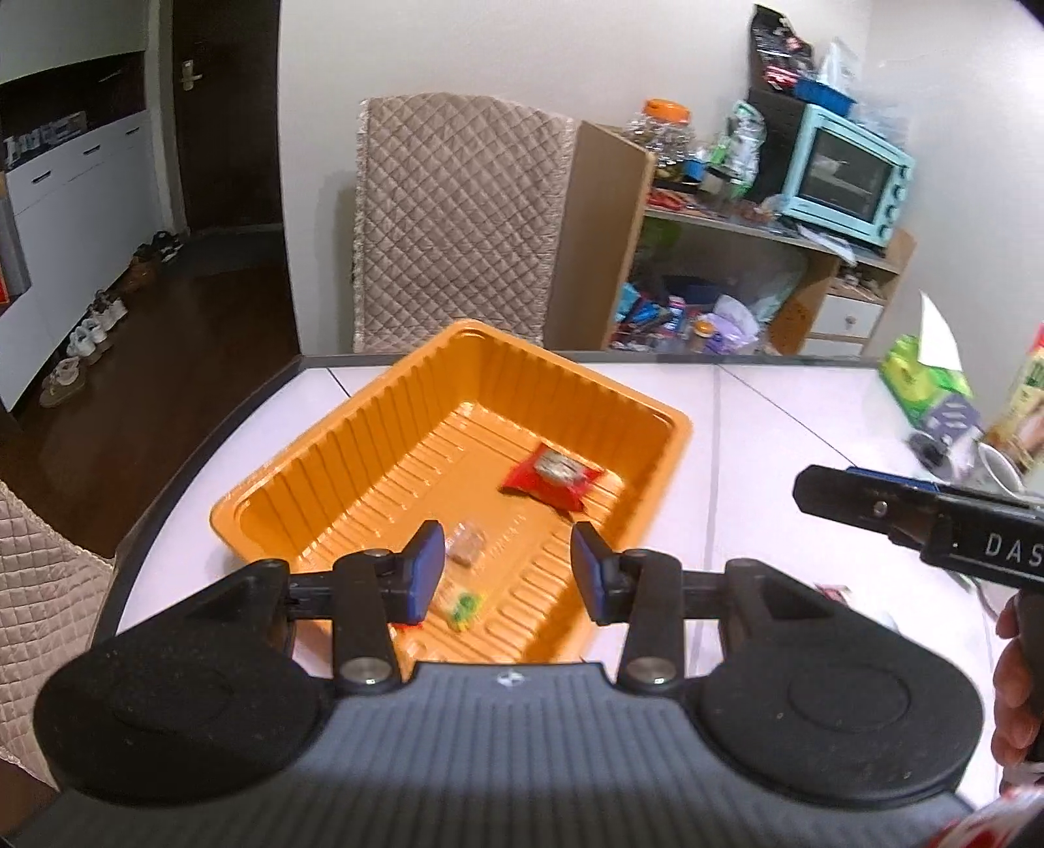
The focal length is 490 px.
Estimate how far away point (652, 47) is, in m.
0.911
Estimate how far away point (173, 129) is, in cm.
192.0
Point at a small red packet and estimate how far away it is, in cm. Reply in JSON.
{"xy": [552, 478], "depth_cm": 34.4}
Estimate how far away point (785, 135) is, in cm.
87.2
